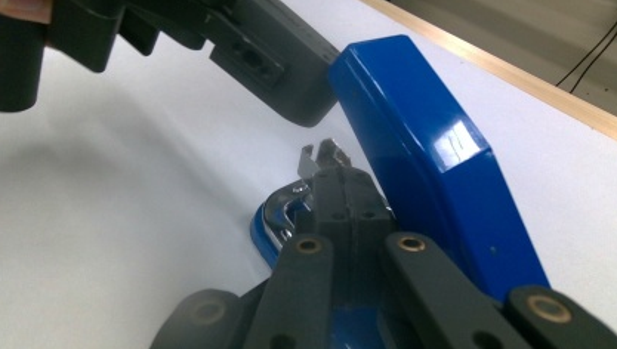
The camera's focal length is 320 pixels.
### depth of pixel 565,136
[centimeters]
22.7 cm.

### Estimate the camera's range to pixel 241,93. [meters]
0.212 m.

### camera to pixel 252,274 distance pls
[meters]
0.127 m.

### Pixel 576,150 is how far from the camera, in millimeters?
217 mm.

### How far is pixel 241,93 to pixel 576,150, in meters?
0.230 m.

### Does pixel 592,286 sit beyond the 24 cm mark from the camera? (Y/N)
N.

